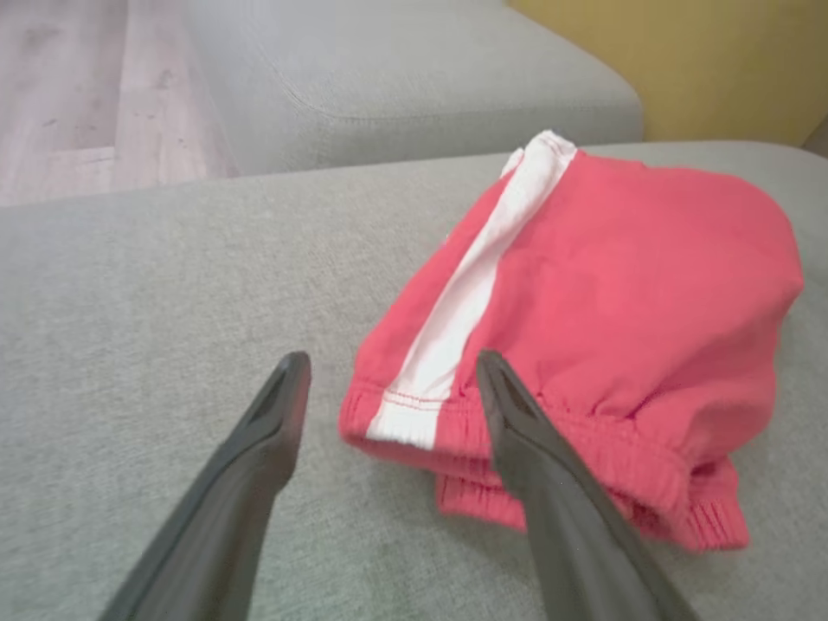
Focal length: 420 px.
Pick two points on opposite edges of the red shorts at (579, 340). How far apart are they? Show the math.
Real size: about 14.8 cm
Opposite edges: (397, 298), (775, 386)
Apparent size = sqrt((775 - 397)^2 + (386 - 298)^2) = 388 px
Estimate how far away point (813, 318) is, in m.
0.24
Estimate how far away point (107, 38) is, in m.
1.33
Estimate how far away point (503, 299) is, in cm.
16.9
